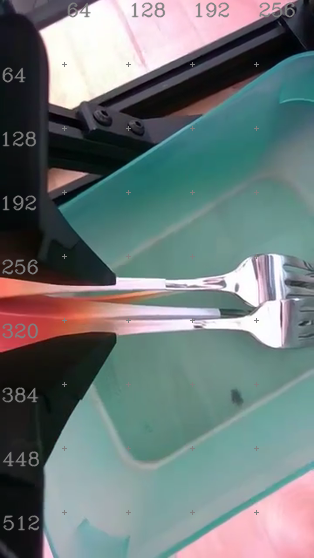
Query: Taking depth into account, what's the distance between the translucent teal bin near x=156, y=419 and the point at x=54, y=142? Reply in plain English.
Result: Just about 0.152 m.
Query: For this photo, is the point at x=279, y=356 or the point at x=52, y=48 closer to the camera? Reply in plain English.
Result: The closer one is the point at x=279, y=356.
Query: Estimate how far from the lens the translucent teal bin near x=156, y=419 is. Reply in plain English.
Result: The depth is 0.159 m.
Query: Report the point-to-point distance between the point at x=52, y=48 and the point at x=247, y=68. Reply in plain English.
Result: About 0.171 m, straight-line.
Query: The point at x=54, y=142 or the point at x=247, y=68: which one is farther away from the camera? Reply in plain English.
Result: The point at x=247, y=68 is further away.
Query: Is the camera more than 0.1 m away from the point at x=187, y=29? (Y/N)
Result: Y
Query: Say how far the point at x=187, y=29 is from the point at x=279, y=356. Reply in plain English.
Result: I get 0.250 m.
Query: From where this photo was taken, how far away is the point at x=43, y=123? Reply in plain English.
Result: Roughly 0.035 m.
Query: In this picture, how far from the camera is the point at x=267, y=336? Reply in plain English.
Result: I'd say 0.118 m.
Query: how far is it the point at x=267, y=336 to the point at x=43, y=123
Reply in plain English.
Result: About 0.112 m, straight-line.
